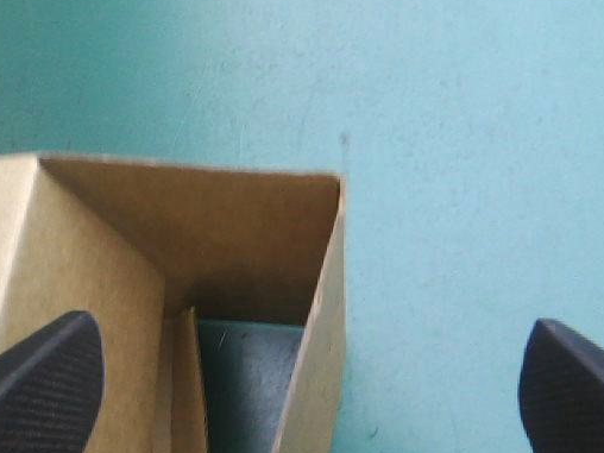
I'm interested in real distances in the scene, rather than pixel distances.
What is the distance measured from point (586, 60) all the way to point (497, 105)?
0.241 feet

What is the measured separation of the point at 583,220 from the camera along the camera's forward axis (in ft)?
1.200

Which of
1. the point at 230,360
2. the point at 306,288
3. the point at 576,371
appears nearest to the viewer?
the point at 576,371

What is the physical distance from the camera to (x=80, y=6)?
44.9 cm

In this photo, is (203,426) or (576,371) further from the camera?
(203,426)

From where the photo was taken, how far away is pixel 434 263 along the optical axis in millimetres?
362

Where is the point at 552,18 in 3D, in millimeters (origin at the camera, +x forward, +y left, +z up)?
(420, -180, 150)

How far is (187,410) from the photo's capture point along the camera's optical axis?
0.319m

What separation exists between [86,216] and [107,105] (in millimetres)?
207

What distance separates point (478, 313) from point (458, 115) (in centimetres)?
13.4

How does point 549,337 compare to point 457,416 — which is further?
point 457,416

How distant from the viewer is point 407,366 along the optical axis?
1.122ft

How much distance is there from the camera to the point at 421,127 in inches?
15.51

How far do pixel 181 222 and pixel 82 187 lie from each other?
4.0 centimetres

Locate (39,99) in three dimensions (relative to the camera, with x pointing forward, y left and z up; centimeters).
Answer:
(42.1, 18.7, 9.1)

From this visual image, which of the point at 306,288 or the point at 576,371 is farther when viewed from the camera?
the point at 306,288

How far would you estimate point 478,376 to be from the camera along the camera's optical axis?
338 mm

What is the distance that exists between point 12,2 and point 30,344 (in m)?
0.440

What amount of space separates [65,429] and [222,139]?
30.9cm

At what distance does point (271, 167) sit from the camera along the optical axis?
1.283 ft

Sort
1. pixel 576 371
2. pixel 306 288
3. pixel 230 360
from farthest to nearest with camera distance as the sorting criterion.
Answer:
1. pixel 230 360
2. pixel 306 288
3. pixel 576 371

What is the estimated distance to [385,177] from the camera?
15.08 inches

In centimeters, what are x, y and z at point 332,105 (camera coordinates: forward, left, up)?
(40.4, -2.1, 8.4)
